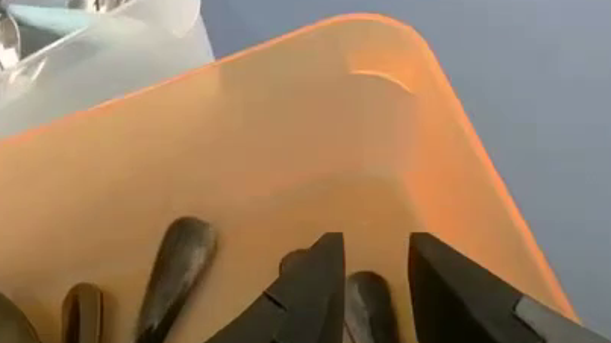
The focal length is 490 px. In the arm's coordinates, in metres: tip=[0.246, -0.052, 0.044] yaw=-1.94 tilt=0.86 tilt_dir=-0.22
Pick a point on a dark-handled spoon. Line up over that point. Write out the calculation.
Dark-handled spoon: pixel (370, 319)
Spot straight below the gripper: (401, 304)
Error right in the image ≈ -0.009 m
Error up in the image ≈ -0.004 m
Image right, in the arm's axes = (cos(yaw), sin(yaw)) = (cos(-1.94), sin(-1.94)) = (-0.361, -0.933)
Image up, in the arm's axes = (-sin(yaw), cos(yaw)) = (0.933, -0.361)
Move = error right * image right + error up * image up = -0.009 * (-0.361, -0.933) + (-0.004) * (0.933, -0.361) = (0.000, 0.010) m
Target = tip + move = (0.246, -0.052) + (0.000, 0.010) = (0.246, -0.042) m
Length of the move = sqrt(0.000^2 + 0.010^2) = 0.010 m
Lined up before moving (within 0.02 m)? 0.010 < 0.02, so yes
